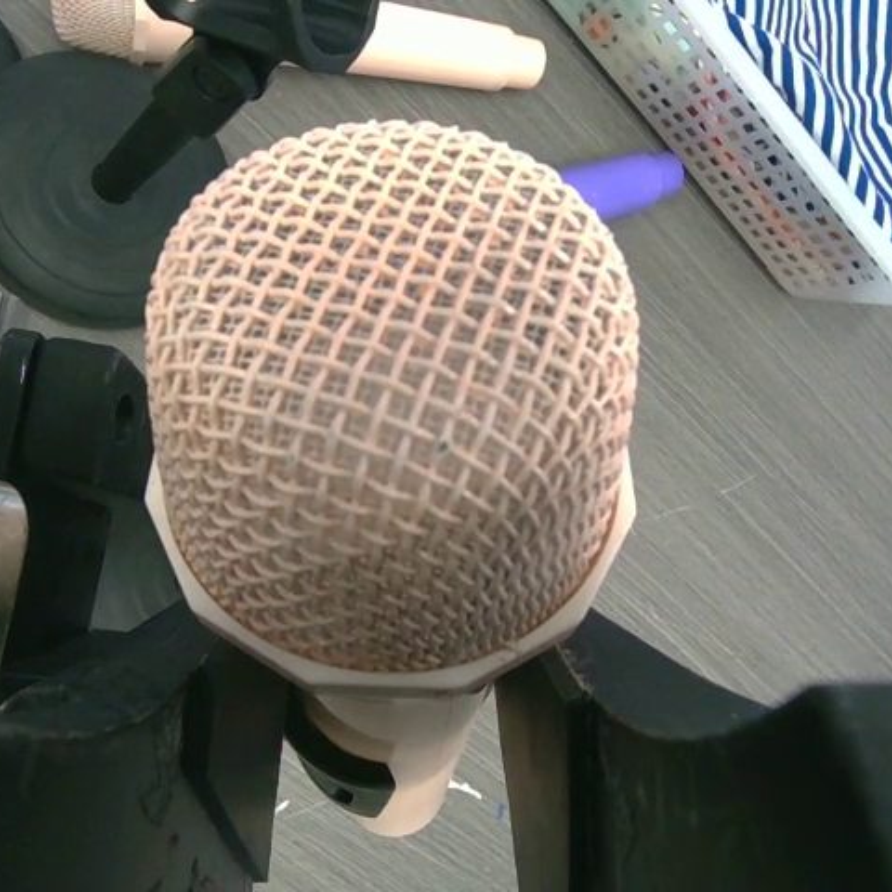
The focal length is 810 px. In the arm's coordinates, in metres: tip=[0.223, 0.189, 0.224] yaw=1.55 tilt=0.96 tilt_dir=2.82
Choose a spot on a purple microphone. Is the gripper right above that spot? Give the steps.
Purple microphone: at (623, 184)
Going straight down, the gripper lands at: (392, 553)
Gap right in the picture ≈ 0.211 m
Gap up in the picture ≈ 0.166 m
Picture right, in the arm's axes = (cos(yaw), sin(yaw)) = (cos(1.55), sin(1.55)) = (0.021, 1.000)
Picture up, in the arm's axes = (-sin(yaw), cos(yaw)) = (-1.000, 0.021)
Move = gap right × picture right + gap up × picture up = 0.211 × (0.021, 1.000) + 0.166 × (-1.000, 0.021) = (-0.162, 0.214) m
Goal = tip + move = (0.223, 0.189) + (-0.162, 0.214) = (0.061, 0.403) m
Length of the move = √((-0.162)² + 0.214²) = 0.268 m
Lined up (within 0.02 m)? 0.268 ≥ 0.02, so no
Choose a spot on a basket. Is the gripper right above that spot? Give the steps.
Basket: at (677, 64)
Going straight down, the gripper lands at: (392, 553)
Gap right in the picture ≈ 0.221 m
Gap up in the picture ≈ 0.219 m
Picture right, in the arm's axes = (cos(yaw), sin(yaw)) = (cos(1.55), sin(1.55)) = (0.021, 1.000)
Picture up, in the arm's axes = (-sin(yaw), cos(yaw)) = (-1.000, 0.021)
Move = gap right × picture right + gap up × picture up = 0.221 × (0.021, 1.000) + 0.219 × (-1.000, 0.021) = (-0.214, 0.226) m
Goal = tip + move = (0.223, 0.189) + (-0.214, 0.226) = (0.009, 0.415) m
Length of the move = √((-0.214)² + 0.226²) = 0.311 m
Lined up (within 0.02 m)? 0.311 ≥ 0.02, so no
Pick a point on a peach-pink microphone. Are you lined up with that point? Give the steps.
Peach-pink microphone: at (393, 305)
Going straight down, the gripper lands at: (392, 553)
Gap right in the picture ≈ -0.028 m
Gap up in the picture ≈ 0.030 m
Picture right, in the arm's axes = (cos(yaw), sin(yaw)) = (cos(1.55), sin(1.55)) = (0.021, 1.000)
Picture up, in the arm's axes = (-sin(yaw), cos(yaw)) = (-1.000, 0.021)
Move = gap right × picture right + gap up × picture up = -0.028 × (0.021, 1.000) + 0.030 × (-1.000, 0.021) = (-0.031, -0.027) m
Goal = tip + move = (0.223, 0.189) + (-0.031, -0.027) = (0.192, 0.162) m
Length of the move = √((-0.031)² + (-0.027)²) = 0.041 m
Lined up (within 0.02 m)? 0.041 ≥ 0.02, so no
